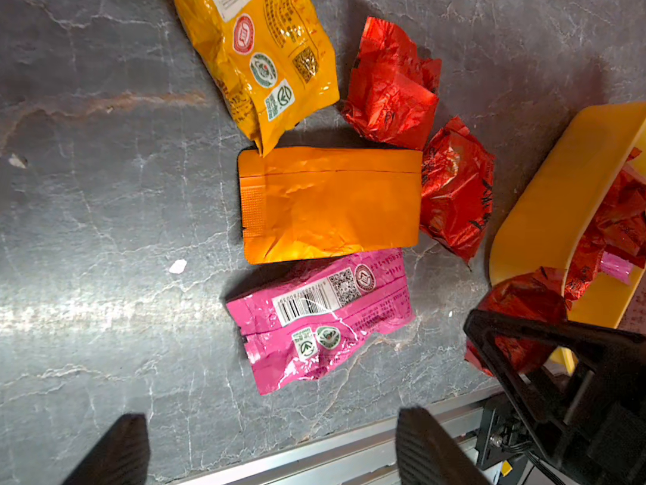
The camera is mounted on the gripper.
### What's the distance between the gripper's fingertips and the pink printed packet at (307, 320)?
123 mm

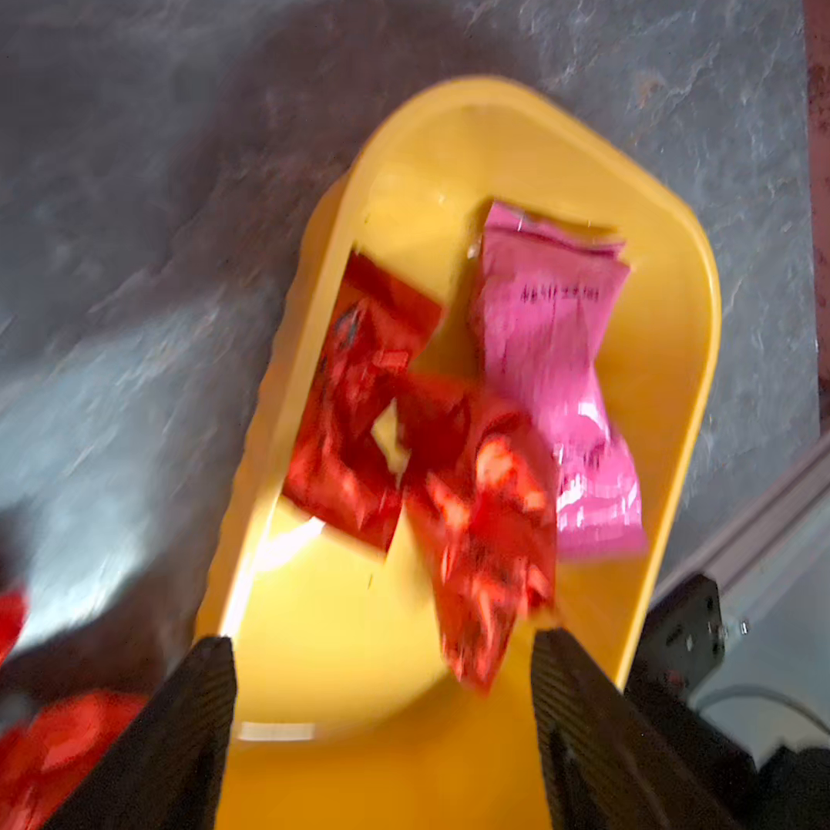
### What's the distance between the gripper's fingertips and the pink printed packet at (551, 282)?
138 mm

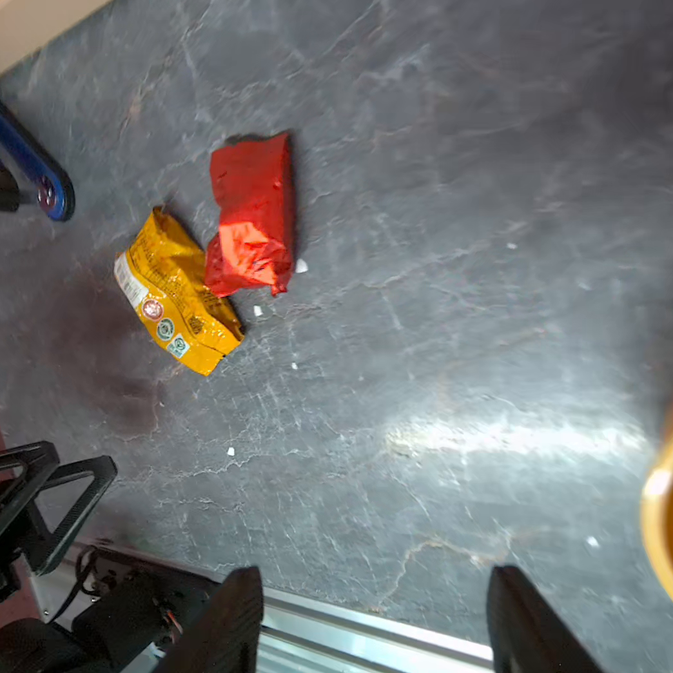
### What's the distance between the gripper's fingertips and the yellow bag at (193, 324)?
246 mm

